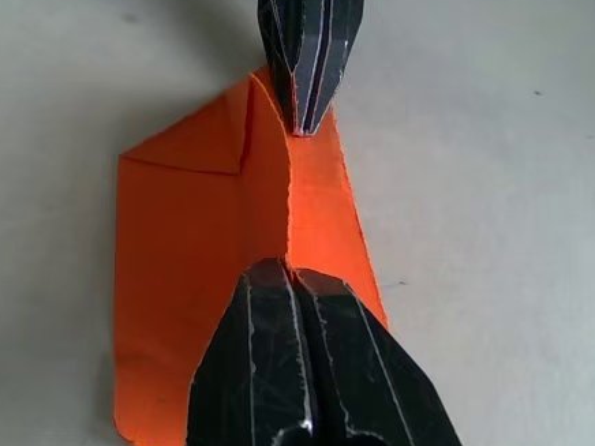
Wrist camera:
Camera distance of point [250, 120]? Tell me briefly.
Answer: It's 6.2 in away.
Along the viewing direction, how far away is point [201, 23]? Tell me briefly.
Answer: About 7.2 in.
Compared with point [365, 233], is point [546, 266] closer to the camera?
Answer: no
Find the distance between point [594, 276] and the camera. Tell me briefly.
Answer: About 7.8 in from the camera.
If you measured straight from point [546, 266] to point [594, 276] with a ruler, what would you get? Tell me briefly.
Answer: roughly 0.9 in
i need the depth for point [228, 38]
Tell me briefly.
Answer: That's 7.3 in.
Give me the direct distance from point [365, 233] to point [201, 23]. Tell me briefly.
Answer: About 3.6 in apart.
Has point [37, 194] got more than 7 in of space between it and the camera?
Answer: no
